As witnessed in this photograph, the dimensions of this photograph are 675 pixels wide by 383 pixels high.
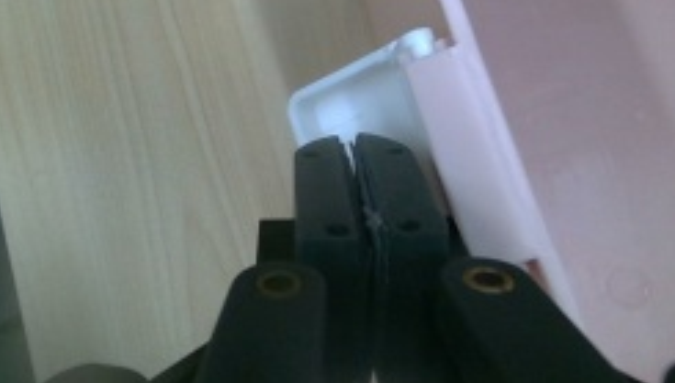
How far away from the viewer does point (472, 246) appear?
0.272 feet

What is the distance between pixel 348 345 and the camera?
0.274 ft

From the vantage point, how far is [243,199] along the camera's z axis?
0.715 ft

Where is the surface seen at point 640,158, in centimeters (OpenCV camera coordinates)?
(10.1, -1.1, 20.7)

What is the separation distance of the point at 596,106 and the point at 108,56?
0.586 feet

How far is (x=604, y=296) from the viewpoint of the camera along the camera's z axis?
0.679 ft

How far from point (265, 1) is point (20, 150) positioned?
11.2cm

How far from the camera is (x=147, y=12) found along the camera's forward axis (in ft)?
0.732

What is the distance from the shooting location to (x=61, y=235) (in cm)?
22.2

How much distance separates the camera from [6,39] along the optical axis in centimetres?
22.6

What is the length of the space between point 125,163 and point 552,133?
0.154 m

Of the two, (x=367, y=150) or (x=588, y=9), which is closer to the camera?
(x=367, y=150)

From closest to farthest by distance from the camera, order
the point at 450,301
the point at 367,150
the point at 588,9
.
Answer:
the point at 450,301 → the point at 367,150 → the point at 588,9

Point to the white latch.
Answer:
(362, 92)

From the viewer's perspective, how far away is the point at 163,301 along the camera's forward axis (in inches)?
8.61

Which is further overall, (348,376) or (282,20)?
(282,20)

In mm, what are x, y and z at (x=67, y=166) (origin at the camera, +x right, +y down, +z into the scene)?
(-104, -9, 223)
